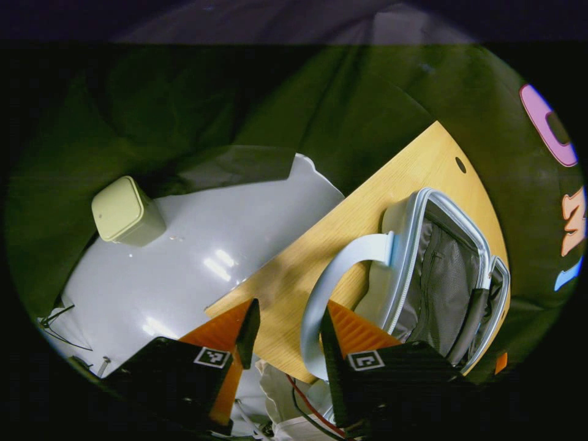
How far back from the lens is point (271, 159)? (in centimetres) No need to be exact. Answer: Roughly 84 cm.
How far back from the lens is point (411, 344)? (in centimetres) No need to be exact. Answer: Roughly 6 cm.
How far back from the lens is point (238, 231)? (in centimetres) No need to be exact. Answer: Roughly 83 cm.
